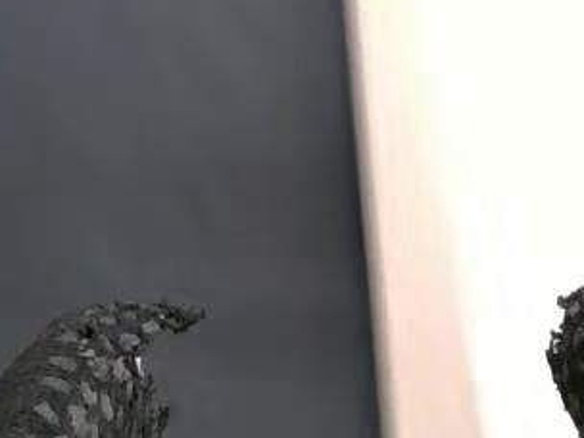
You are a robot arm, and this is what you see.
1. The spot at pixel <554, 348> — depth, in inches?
3.8
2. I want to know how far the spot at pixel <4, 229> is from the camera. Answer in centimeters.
15.3
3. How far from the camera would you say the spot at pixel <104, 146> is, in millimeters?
174
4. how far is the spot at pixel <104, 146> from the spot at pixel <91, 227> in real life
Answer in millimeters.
22
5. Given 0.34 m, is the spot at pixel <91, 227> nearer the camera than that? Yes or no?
yes
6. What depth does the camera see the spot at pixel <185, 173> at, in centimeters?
18.0
